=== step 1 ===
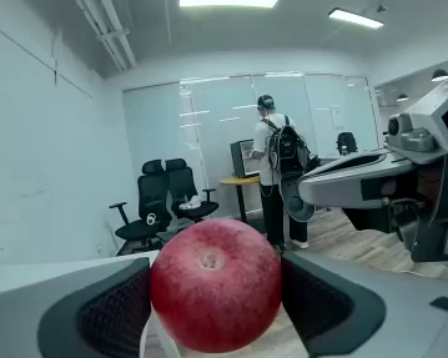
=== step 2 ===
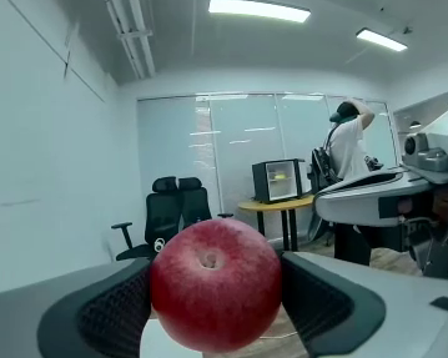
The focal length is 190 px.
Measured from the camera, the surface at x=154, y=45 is 2.41 m away.
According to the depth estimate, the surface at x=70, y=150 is 1.18 m from the camera.
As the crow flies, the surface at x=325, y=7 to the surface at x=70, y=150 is 3.60 m.
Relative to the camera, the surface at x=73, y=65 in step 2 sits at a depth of 1.15 m.
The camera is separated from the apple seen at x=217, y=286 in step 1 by 0.07 m.
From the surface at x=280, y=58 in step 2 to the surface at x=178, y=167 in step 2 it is 2.50 m.
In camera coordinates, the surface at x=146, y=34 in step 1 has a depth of 2.47 m.
